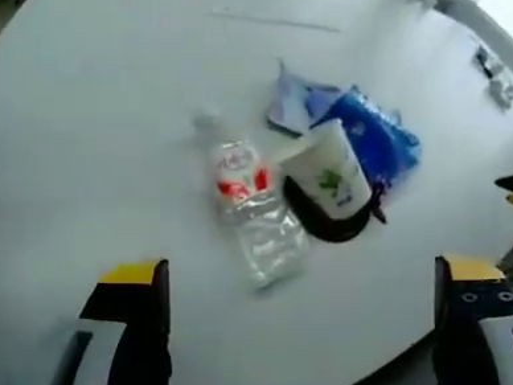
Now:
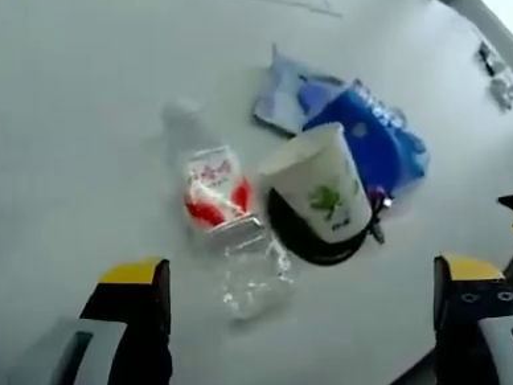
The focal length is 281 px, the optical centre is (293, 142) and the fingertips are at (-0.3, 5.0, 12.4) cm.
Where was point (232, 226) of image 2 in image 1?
[254, 205]
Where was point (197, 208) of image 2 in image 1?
[227, 186]
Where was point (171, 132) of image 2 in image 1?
[199, 133]
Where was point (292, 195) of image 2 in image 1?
[303, 179]
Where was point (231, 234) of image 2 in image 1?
[254, 211]
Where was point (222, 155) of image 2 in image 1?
[244, 147]
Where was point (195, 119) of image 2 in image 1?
[219, 122]
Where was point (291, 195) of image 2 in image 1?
[302, 179]
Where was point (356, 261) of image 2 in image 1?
[362, 238]
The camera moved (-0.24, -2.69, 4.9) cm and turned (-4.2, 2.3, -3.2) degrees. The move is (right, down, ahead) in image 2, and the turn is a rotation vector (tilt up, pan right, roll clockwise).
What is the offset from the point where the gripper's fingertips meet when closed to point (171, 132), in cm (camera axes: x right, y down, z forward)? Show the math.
Same point in image 1: (199, 133)
Lens distortion: small
Corrected for the turn = (199, 133) rotated by (4.2, -2.3, 3.2) degrees = (187, 106)
Disparity in y = 106 - 132 = -26 px
Pixels from centre = 106 - 142 = -36 px
Depth = (focal length × move down - pixels from centre × move ahead) / disparity = (281 × (-2.69) - (-36) × 4.9) / (-26) = (-755.89 - (-176.4)) / (-26) = -579.49 / (-26) = 22.3 cm
Right of the camera ≈ -10.4 cm
Down from the camera ≈ -0.8 cm
From the fingertips = (right, down, depth) - fingertips = (-10.4, -0.8, 22.3) - (-0.3, 5.0, 12.4) = (-10.1, -5.8, 9.9) cm
Between the fingers? no
